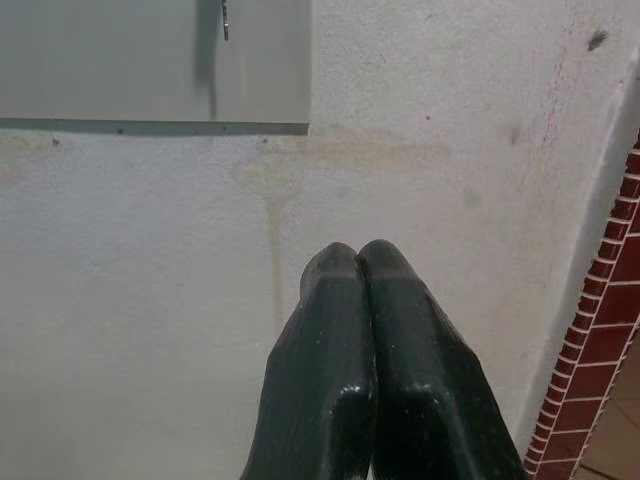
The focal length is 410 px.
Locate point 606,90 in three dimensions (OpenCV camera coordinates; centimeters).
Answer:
(23.8, -12.1, 33.5)

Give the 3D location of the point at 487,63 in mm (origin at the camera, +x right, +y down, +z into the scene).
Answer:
(133, -137, 319)

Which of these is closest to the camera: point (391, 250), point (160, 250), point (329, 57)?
point (391, 250)

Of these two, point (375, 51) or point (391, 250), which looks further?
point (375, 51)

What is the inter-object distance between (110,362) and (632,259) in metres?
0.51

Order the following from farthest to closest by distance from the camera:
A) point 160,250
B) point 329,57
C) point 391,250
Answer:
point 160,250 → point 329,57 → point 391,250

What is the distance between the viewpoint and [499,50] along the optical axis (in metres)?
0.32

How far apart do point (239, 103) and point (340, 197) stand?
114 mm

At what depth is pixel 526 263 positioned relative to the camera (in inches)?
15.49

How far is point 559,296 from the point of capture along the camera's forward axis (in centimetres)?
41.0

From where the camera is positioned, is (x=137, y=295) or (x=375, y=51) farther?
(x=137, y=295)

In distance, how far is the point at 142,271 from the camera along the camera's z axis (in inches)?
14.32

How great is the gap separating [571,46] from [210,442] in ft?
1.69

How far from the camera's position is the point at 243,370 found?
41.5 centimetres

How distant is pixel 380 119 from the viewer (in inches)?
13.00

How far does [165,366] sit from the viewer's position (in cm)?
40.5

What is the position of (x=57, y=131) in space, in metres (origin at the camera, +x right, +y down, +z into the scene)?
(-0.204, -0.081, 0.311)

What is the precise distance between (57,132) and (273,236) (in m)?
0.19

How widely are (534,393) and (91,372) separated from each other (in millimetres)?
473

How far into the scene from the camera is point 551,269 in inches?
15.71

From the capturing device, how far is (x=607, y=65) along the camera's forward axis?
0.33 m

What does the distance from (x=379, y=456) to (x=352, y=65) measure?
0.983 feet
